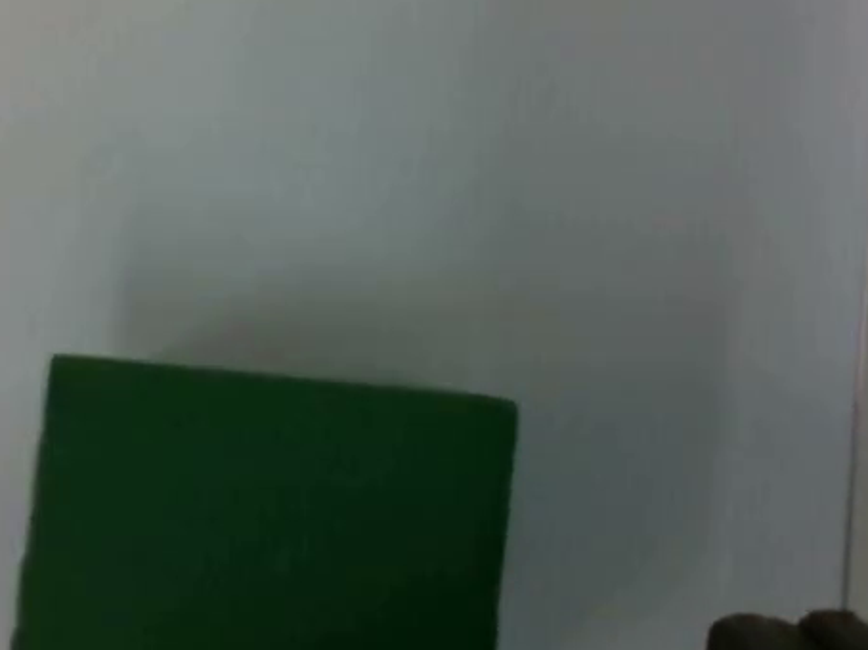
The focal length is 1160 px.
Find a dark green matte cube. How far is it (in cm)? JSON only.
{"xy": [259, 591], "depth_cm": 12.0}
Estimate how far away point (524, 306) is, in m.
0.175
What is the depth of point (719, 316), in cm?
17.5
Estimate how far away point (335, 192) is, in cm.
17.7
